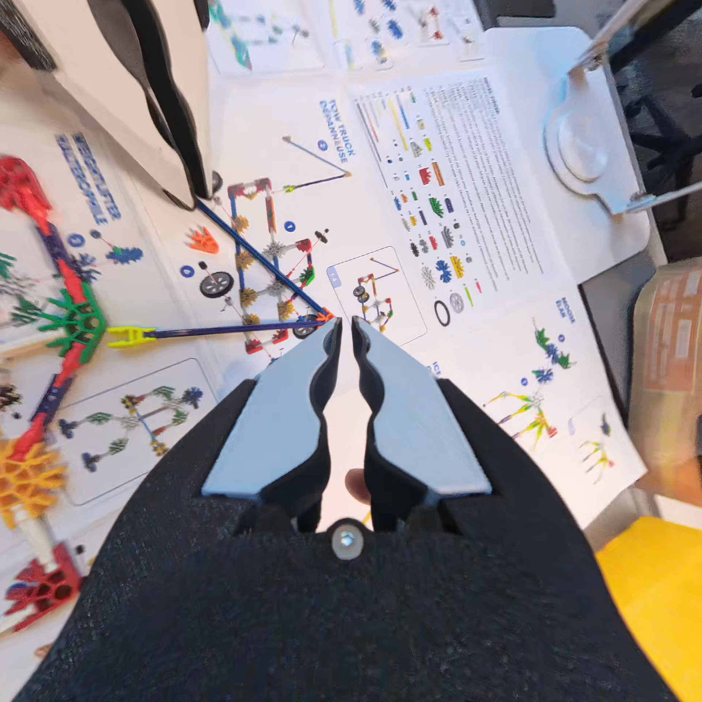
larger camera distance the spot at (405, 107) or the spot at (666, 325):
The spot at (666, 325)
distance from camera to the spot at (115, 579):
2.0 inches
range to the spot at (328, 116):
7.5 inches
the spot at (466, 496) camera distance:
2.5 inches
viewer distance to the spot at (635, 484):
10.8 inches
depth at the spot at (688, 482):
9.5 inches
